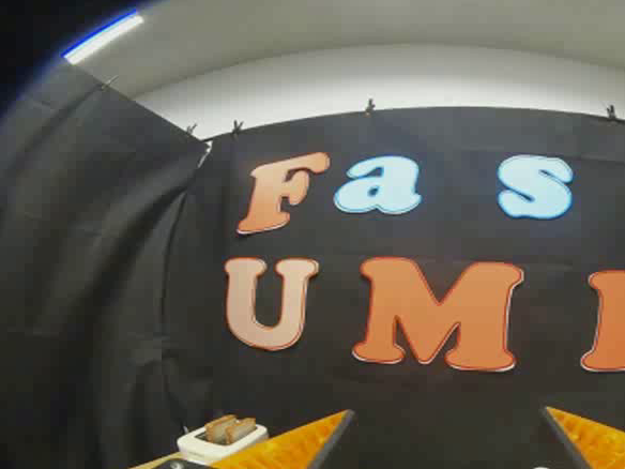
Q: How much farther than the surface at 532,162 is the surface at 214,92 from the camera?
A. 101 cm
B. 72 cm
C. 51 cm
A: A.
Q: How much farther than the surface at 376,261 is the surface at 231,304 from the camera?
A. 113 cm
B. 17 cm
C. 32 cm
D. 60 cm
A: B.
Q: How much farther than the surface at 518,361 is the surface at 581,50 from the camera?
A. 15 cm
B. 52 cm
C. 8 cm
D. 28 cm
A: B.
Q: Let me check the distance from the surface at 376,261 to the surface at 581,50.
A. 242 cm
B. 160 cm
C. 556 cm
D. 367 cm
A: B.
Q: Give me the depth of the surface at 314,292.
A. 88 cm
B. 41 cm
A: A.
